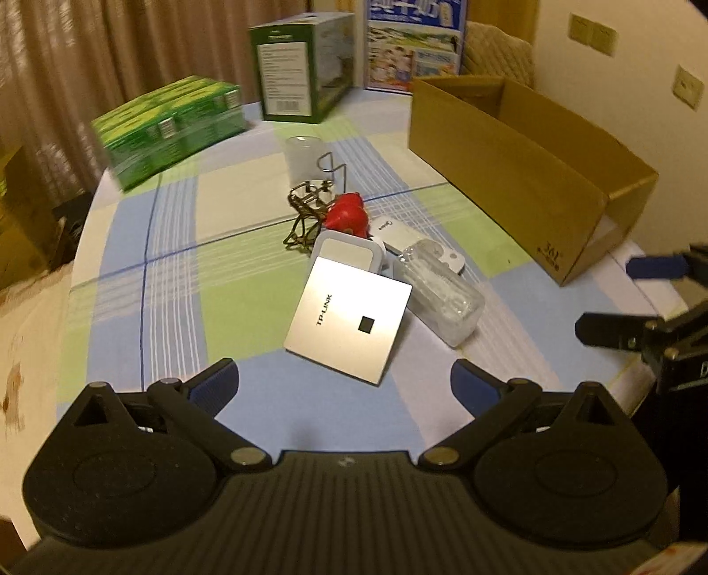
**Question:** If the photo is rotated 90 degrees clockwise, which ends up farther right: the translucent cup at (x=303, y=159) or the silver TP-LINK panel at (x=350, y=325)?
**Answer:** the translucent cup

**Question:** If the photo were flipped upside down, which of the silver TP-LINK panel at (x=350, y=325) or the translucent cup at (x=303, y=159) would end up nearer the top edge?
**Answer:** the silver TP-LINK panel

